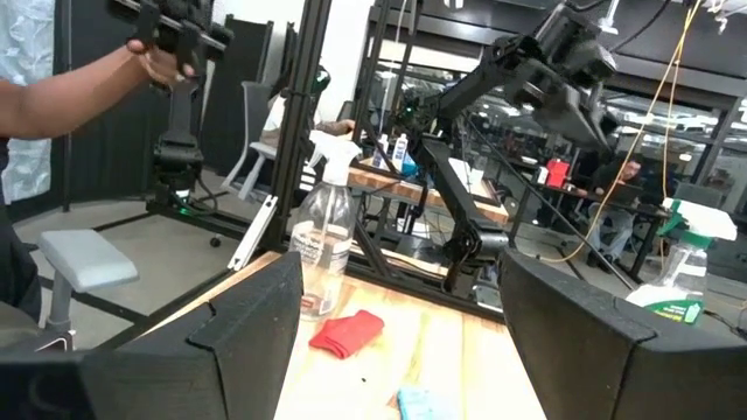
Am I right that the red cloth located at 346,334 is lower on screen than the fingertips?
yes
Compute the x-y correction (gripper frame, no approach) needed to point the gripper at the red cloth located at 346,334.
0.045 meters to the left, 0.278 meters down
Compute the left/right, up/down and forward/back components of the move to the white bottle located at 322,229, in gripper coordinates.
0.076 meters to the left, 0.150 meters down, 0.366 meters forward
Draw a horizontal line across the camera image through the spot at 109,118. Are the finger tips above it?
no
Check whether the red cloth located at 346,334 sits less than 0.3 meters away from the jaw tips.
no
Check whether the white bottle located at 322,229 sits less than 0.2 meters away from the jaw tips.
no
